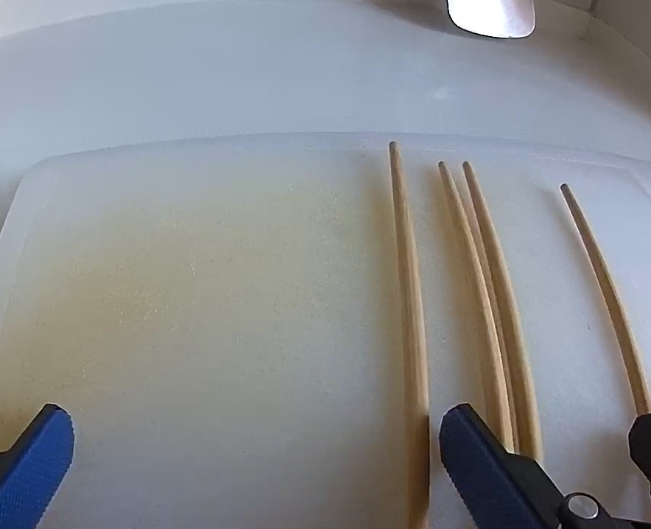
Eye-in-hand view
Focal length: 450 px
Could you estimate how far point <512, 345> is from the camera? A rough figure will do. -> 141 mm
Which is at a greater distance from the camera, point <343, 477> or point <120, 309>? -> point <120, 309>
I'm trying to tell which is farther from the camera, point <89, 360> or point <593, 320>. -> point <593, 320>
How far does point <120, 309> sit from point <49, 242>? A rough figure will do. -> 46 mm
